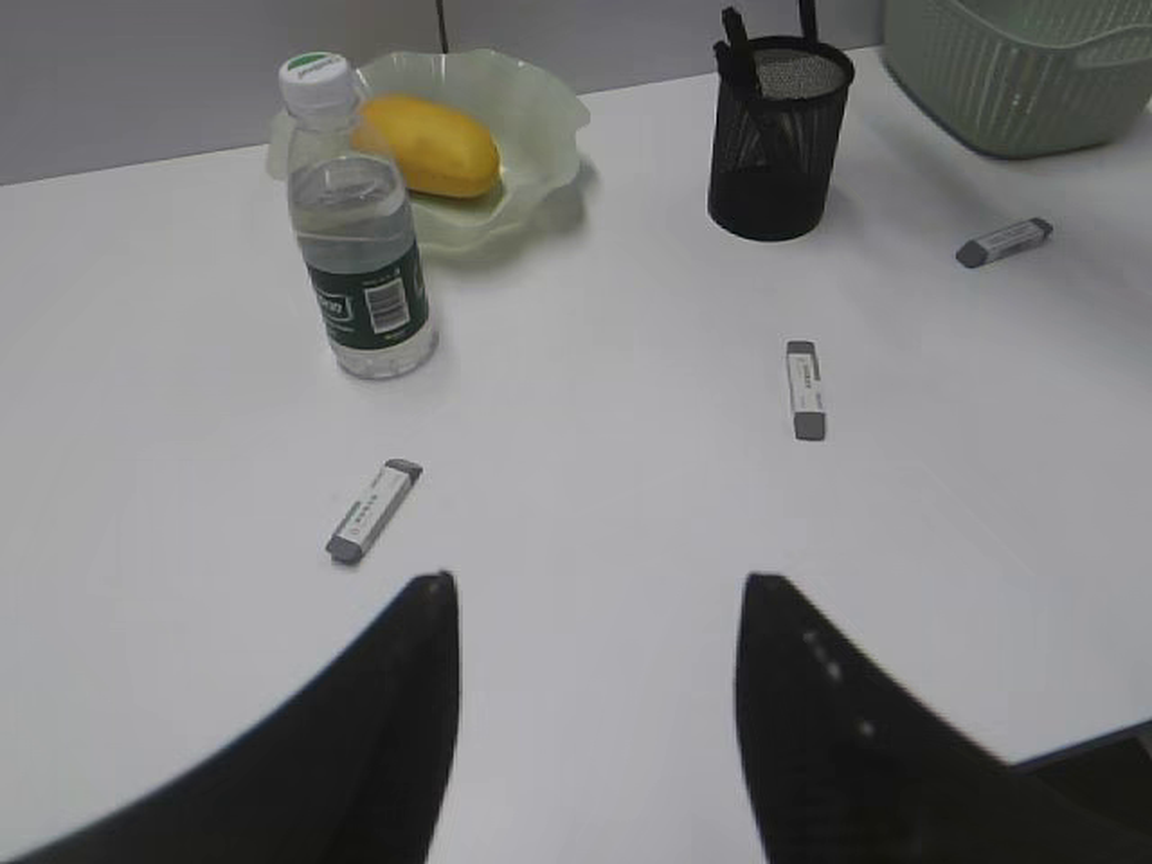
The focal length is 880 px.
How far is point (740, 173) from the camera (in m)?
0.561
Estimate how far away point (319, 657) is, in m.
0.387
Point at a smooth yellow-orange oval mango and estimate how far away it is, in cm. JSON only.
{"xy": [445, 152], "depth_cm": 58.6}
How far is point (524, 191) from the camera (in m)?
0.568
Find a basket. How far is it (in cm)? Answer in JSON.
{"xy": [1026, 80], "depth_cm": 58.6}
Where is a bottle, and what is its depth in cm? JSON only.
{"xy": [350, 207], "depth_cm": 42.8}
